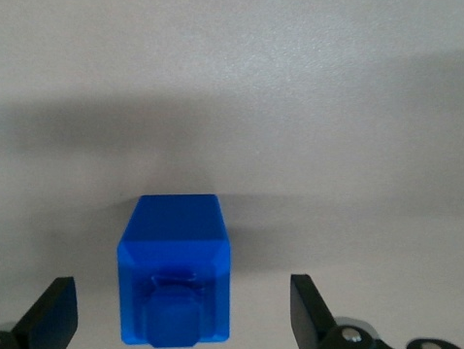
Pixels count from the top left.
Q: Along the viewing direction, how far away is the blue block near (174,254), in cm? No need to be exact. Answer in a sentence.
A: From where the picture was taken, the blue block near (174,254) is about 15 cm away.
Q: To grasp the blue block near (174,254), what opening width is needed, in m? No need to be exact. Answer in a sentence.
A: The true width of the blue block near (174,254) is 0.04 m.
